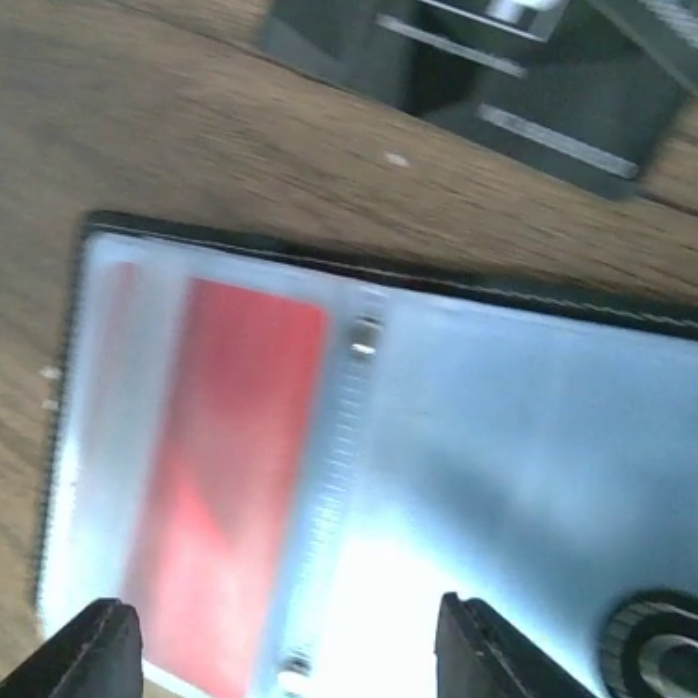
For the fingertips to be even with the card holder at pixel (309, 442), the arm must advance 5 cm.
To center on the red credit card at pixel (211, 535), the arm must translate left.
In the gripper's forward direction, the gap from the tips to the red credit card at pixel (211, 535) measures 5 cm.
